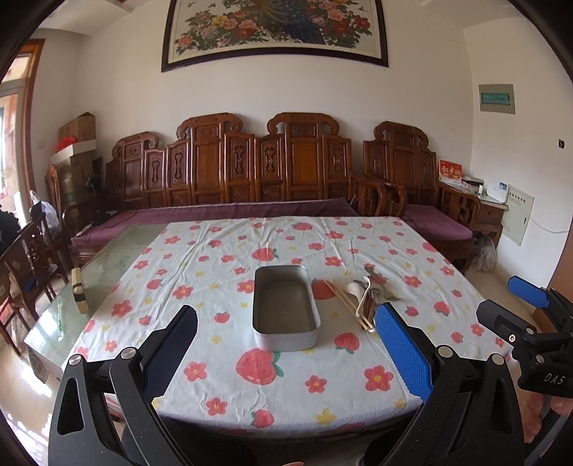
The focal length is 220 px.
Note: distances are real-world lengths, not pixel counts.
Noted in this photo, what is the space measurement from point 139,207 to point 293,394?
182.1cm

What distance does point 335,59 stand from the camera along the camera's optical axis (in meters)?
1.196

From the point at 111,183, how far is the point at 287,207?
159.3 centimetres

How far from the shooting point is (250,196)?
154.1cm

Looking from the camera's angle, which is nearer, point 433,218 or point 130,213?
point 433,218

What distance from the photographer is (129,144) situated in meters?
1.371

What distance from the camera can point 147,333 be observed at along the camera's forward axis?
1.255 ft

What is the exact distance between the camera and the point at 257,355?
362 millimetres

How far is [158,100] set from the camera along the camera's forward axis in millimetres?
1274

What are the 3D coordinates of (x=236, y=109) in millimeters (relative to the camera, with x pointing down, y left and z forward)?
(-989, 364, 1375)

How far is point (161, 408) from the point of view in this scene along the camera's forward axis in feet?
0.791

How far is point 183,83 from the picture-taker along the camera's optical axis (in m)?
1.238

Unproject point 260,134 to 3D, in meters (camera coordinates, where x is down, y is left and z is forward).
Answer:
(-0.801, 0.184, 1.466)

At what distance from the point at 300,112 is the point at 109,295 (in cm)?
154.0

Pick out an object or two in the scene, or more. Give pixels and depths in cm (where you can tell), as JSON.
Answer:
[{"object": "metal tin", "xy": [285, 307], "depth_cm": 47.4}, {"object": "small wooden block", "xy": [79, 290]}, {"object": "floral tablecloth", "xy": [200, 258], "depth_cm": 66.0}]

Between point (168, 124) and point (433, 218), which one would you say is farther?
point (168, 124)

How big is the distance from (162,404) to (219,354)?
0.151m

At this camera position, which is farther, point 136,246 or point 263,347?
point 136,246
